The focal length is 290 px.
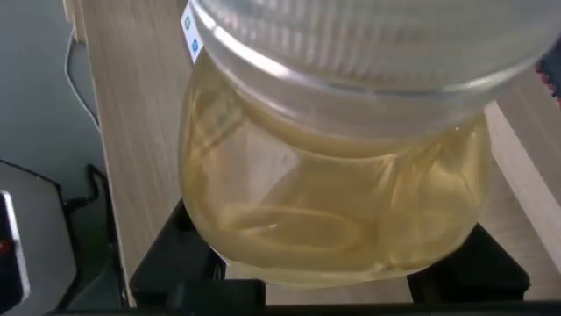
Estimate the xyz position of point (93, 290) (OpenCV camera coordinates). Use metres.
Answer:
(-0.554, 0.399, 0.844)

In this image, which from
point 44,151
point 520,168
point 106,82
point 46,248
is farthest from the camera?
point 44,151

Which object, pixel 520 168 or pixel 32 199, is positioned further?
pixel 32 199

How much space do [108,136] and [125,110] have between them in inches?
1.75

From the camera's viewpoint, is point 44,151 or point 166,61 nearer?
point 166,61

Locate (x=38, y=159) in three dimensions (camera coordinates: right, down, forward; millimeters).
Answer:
(-768, 11, 903)

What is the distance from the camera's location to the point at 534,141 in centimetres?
29.5

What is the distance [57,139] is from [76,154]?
0.081 meters

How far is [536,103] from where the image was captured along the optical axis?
357 millimetres

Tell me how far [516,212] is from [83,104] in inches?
48.87

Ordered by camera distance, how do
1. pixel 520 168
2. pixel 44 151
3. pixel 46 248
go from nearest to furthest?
pixel 520 168, pixel 46 248, pixel 44 151

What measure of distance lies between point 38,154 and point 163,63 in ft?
2.548

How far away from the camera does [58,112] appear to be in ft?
3.259

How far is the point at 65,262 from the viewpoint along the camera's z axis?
770 millimetres

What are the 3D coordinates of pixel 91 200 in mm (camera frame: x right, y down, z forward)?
(-613, 145, 926)

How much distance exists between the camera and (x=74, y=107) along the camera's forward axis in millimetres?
1026

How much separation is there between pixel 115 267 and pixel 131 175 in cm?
70.0

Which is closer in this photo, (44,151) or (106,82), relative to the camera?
(106,82)

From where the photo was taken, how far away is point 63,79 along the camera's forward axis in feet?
3.446

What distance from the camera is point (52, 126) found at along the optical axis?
0.965 metres

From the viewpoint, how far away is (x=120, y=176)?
0.338 metres

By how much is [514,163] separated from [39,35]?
4.809 feet

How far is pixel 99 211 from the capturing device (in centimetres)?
92.6
